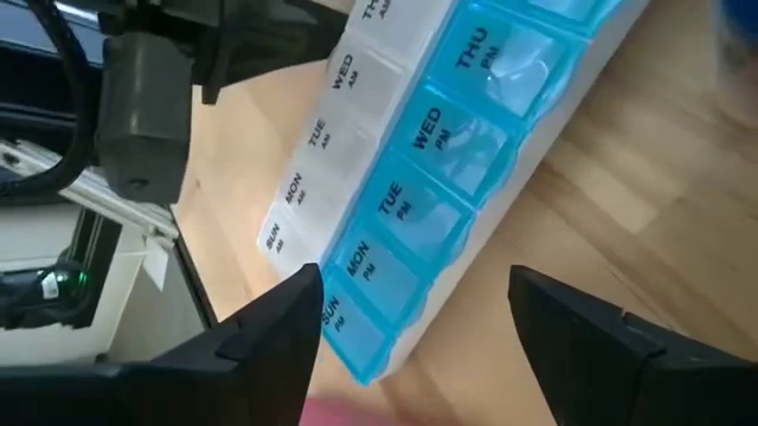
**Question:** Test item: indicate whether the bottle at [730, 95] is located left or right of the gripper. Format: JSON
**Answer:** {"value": "right"}

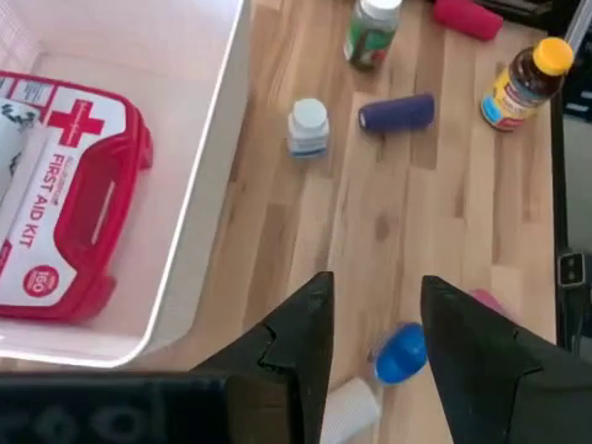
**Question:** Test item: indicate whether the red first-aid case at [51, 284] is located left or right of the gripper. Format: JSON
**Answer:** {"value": "left"}

